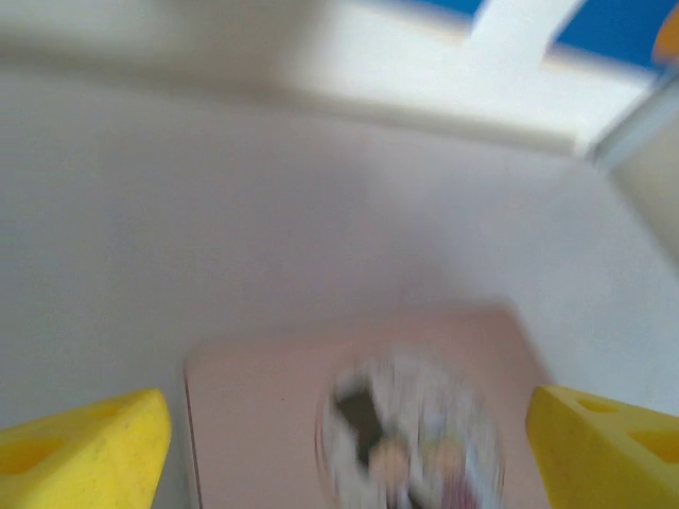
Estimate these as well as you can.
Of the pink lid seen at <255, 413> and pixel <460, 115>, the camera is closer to the pink lid seen at <255, 413>.
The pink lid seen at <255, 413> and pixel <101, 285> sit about 17.1 cm from each other.
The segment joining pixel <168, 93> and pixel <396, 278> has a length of 30.7 cm.
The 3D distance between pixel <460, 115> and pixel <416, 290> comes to 33.0 cm.
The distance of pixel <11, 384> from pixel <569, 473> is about 30.4 cm.
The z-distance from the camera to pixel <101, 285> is 30.5 cm.
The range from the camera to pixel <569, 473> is 7.8 cm.
